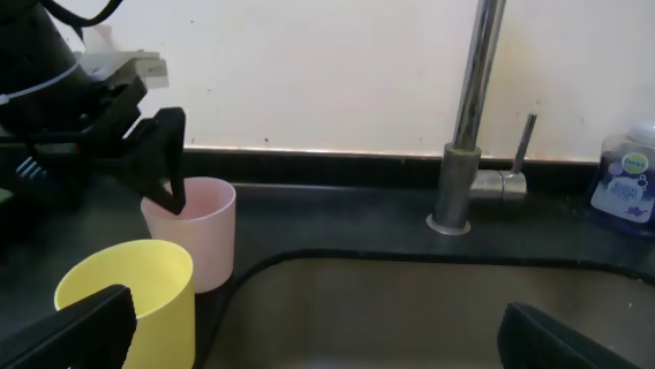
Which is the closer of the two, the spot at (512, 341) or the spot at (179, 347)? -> Should be the spot at (512, 341).
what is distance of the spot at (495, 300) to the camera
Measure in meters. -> Roughly 0.404 meters from the viewpoint.
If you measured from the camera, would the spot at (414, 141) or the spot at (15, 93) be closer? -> The spot at (15, 93), I think.
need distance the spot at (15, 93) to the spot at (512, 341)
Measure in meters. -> The distance is about 0.254 meters.
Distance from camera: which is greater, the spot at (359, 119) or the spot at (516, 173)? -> My answer is the spot at (359, 119).
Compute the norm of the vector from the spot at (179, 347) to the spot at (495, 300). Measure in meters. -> About 0.320 meters.
